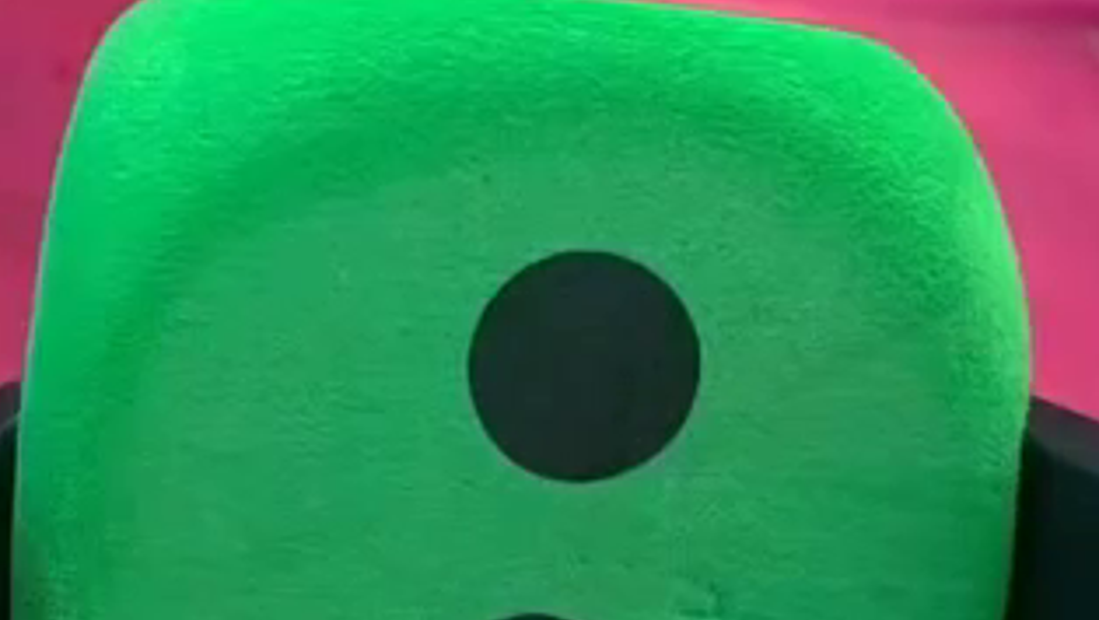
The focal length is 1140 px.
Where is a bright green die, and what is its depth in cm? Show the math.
Pixel: (526, 408)
Opposite edges: (26, 404), (1020, 404)
Span in the image = 1020 - 26 = 994 px
True span ~ 7.6 cm
Depth = focal length * true span / span in the image = 1140 * 7.6 / 994 = 8.7 cm
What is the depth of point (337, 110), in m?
0.08
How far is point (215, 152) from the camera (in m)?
0.08
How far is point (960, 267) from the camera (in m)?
0.09
